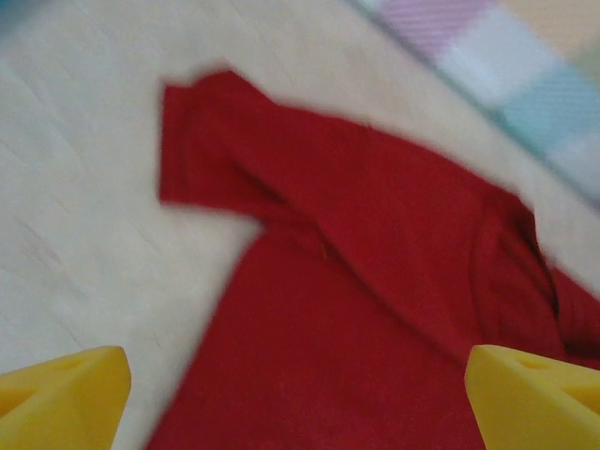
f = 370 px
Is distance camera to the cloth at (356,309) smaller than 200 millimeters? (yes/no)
no
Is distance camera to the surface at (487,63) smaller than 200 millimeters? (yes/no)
no
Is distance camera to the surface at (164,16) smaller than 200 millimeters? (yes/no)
no
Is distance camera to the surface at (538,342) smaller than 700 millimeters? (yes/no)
yes
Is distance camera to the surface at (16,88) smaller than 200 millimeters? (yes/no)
no
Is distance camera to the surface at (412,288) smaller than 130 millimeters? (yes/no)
no
